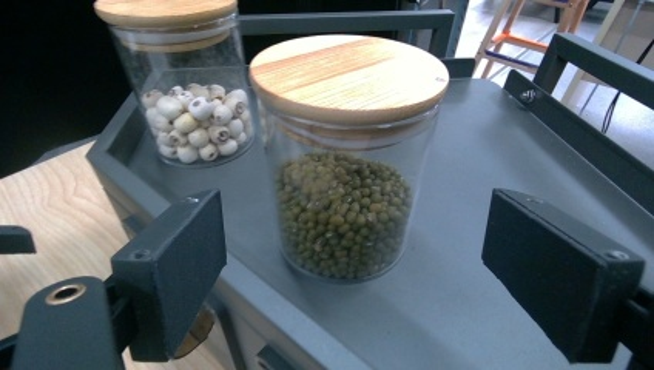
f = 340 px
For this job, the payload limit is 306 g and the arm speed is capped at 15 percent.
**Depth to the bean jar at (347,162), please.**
5 inches

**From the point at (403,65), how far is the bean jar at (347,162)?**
2 inches

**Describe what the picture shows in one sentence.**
Two clear jars with wooden lids, one holding small green beans and the other round whitish seeds, stand on a grey railed surface in front of a dark gripper.

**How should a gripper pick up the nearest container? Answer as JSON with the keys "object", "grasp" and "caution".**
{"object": "clear jar of green beans", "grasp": "close the jaws evenly on opposite sides of the clear body, below the lid", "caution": "use gentle force and keep it upright, and do not lift by the lid because it may come off"}

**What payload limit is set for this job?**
306 g

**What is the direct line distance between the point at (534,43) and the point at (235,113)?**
83 inches

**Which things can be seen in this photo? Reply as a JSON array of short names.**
["clear jar of small green beans", "clear jar of round whitish seeds", "wooden lids", "grey tray-like surface with raised rails", "light wood surface", "dark gripper jaws"]

